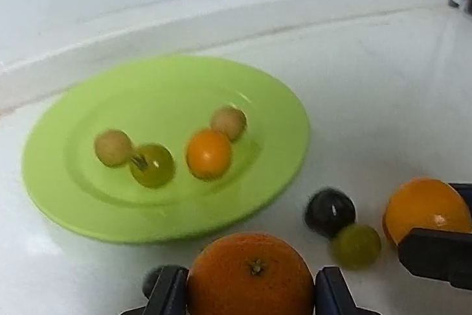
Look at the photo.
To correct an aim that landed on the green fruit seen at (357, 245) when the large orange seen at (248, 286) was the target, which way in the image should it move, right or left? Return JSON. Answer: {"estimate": "left"}
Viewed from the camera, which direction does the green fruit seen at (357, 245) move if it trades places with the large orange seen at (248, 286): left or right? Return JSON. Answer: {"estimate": "left"}
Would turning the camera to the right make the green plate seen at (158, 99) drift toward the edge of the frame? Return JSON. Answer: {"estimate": "yes"}
